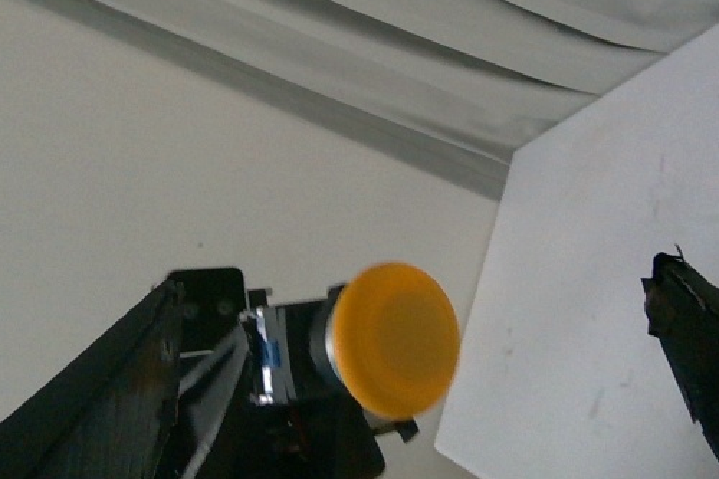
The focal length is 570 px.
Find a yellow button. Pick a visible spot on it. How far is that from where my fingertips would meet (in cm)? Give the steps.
Where the fingertips would meet: at (391, 283), depth ~ 10.0 cm
Yellow button: at (394, 334), depth ~ 11.9 cm
Ahead = object depth - fingertip depth = 11.9 - 10.0 = 1.9 cm
Right of the fingertips ~ 0.2 cm
Down from the fingertips ~ 1.5 cm
Distance = sqrt(ahead**2 + right**2 + down**2) = sqrt(1.9**2 + 0.2**2 + 1.5**2) = 2.4 cm
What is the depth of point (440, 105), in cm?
81.4
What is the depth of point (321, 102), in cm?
87.5
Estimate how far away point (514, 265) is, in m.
0.78
